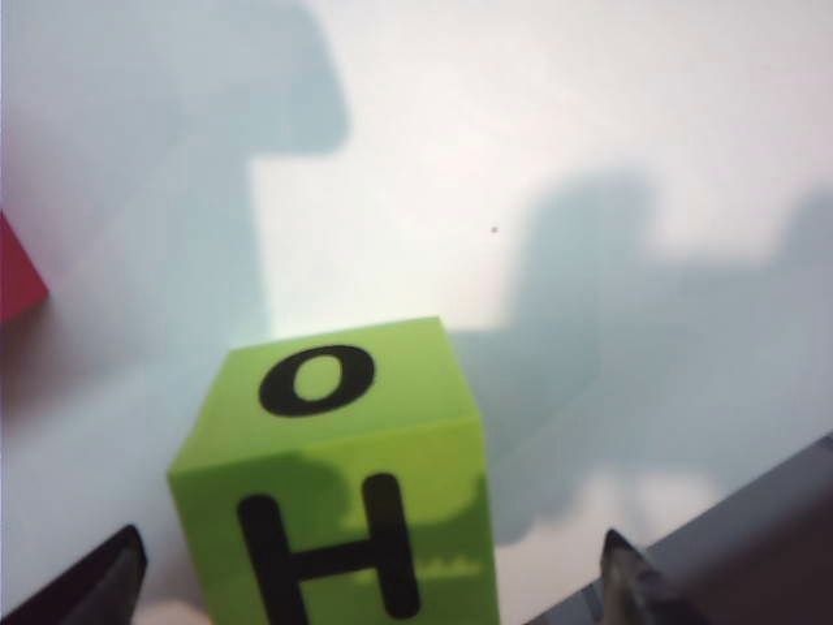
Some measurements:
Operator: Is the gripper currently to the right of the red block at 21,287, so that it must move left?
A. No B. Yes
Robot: B
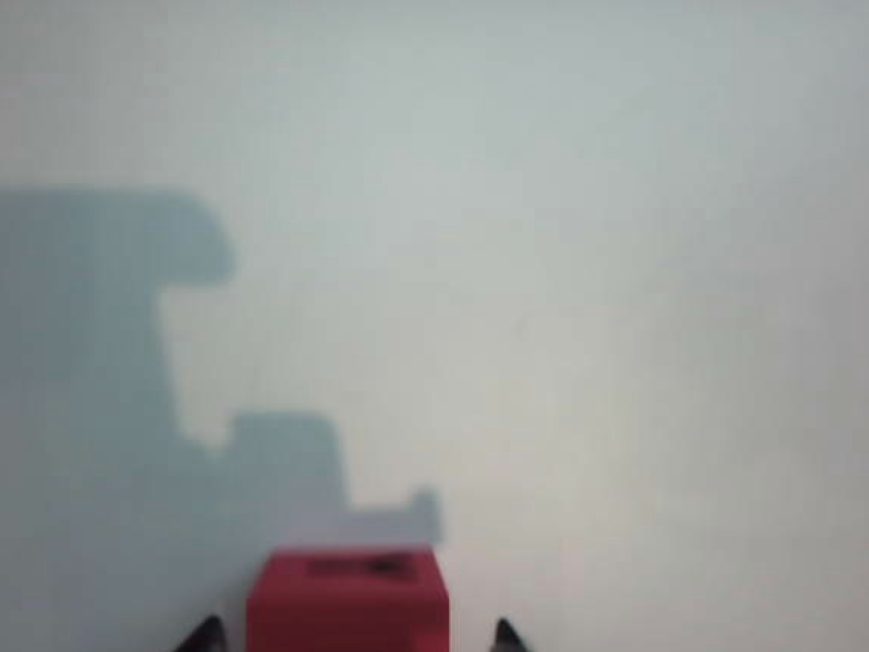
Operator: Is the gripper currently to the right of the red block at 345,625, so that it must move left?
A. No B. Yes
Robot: B
